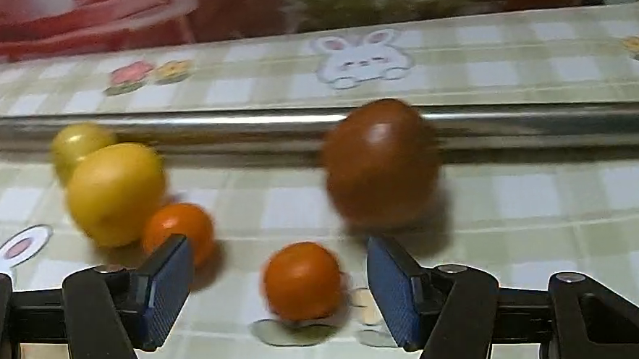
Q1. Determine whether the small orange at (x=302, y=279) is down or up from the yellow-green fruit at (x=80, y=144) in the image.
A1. Down

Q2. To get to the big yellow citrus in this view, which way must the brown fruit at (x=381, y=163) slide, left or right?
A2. Left

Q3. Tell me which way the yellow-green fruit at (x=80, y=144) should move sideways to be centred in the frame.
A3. Right

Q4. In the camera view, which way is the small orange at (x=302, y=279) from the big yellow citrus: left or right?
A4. Right

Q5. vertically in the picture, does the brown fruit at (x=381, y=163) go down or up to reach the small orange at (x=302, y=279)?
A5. Down

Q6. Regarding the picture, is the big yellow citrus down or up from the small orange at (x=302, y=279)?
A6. Up

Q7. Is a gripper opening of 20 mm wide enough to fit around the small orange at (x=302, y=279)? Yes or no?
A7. No

